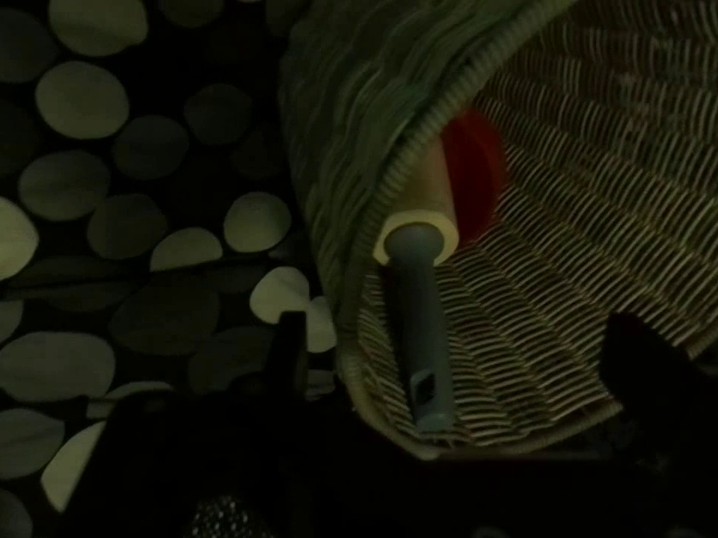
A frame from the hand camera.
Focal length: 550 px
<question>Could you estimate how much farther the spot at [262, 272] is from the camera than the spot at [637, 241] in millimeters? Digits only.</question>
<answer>67</answer>
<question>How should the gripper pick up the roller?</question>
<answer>Grip it by its handle.</answer>
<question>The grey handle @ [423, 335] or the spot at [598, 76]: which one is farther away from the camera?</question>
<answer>spot at [598, 76]</answer>
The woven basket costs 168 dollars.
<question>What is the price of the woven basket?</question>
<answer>168 dollars</answer>
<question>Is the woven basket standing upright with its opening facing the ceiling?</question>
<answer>No, the basket is lying on its side.</answer>
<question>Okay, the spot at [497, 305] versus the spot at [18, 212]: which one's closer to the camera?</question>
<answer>spot at [18, 212]</answer>
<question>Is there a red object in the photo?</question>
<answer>Yes, there is.</answer>
